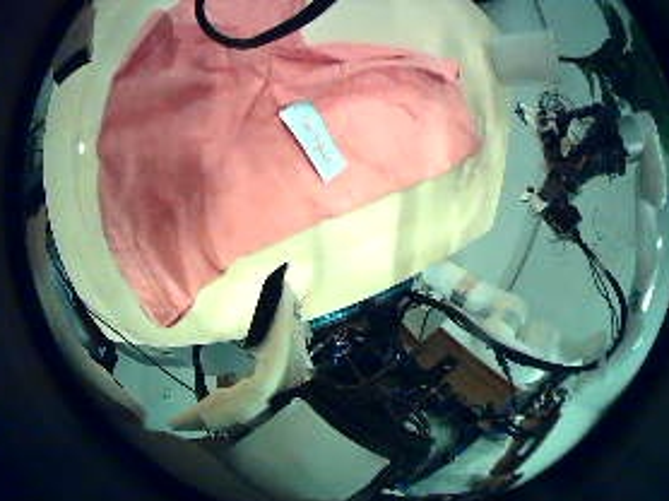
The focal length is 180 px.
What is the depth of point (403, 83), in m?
0.230
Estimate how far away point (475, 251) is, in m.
1.100
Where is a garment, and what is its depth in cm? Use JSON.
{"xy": [208, 181], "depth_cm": 14.1}
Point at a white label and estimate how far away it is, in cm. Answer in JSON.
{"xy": [302, 116], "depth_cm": 17.9}
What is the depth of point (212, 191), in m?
0.145
